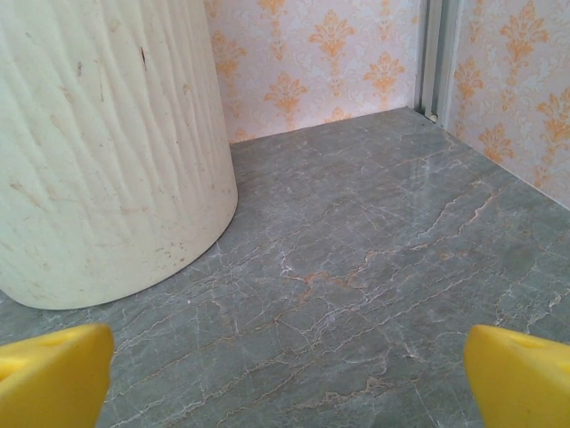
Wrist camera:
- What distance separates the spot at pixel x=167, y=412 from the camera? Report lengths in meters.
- about 0.184 meters
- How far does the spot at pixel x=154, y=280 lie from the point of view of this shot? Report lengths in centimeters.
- about 25.8 centimeters
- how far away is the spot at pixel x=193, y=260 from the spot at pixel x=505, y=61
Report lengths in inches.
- about 15.2 inches
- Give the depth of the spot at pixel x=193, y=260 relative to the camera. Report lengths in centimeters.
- about 27.5 centimeters
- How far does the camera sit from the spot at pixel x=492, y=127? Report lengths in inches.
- about 16.5 inches
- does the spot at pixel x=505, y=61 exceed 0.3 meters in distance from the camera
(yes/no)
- yes
